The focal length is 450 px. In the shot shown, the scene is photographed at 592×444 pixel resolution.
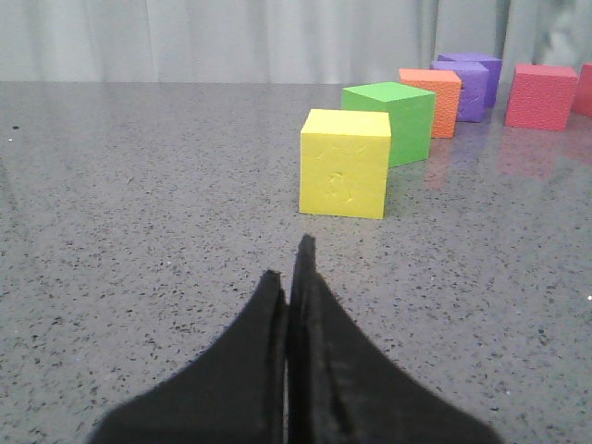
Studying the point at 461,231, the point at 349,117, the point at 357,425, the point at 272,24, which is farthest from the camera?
the point at 272,24

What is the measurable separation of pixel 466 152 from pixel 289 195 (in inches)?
7.80

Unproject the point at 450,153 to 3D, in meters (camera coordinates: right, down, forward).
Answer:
(0.150, -0.047, 0.444)

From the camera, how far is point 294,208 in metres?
0.337

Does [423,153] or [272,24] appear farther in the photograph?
[272,24]

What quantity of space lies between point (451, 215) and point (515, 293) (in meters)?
0.090

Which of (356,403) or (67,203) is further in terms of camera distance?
(67,203)

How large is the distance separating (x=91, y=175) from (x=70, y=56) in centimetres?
43.2

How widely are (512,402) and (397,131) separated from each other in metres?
0.256

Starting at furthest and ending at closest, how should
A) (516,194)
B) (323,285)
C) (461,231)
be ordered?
(516,194) → (461,231) → (323,285)

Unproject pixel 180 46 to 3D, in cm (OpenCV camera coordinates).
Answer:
(-18.1, -24.2, 71.3)

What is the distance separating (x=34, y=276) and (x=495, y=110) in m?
0.547

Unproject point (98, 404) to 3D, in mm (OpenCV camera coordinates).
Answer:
(-79, 81, 182)

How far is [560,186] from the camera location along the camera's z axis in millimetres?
374

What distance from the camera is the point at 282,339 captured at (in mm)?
101

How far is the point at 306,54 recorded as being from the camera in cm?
72.4

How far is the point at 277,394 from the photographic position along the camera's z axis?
0.249 ft

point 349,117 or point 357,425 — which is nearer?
point 357,425

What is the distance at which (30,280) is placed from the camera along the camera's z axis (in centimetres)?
25.6

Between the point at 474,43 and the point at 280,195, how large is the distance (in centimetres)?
51.7

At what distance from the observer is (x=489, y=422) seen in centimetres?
17.5

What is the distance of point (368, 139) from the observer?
0.976ft

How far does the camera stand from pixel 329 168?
1.020 feet
